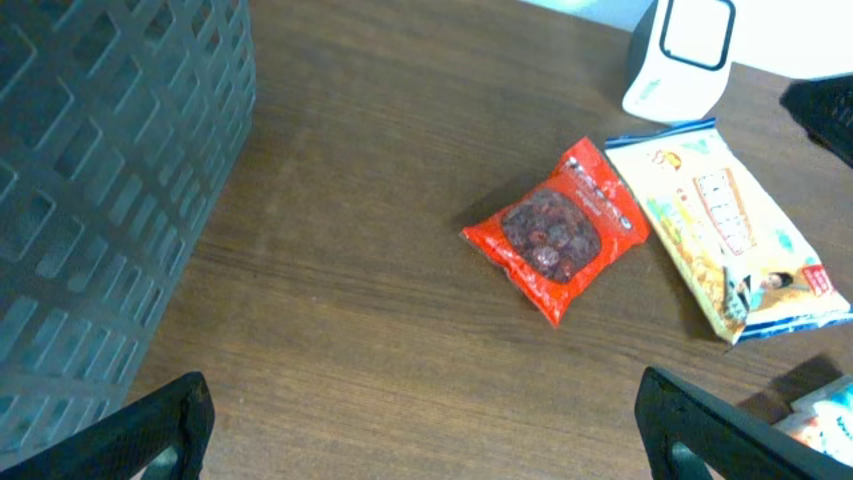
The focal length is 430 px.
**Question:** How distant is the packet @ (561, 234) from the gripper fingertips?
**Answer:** About 12 in.

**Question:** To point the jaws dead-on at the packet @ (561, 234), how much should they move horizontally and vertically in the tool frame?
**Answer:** Right 5 in / down 4 in.

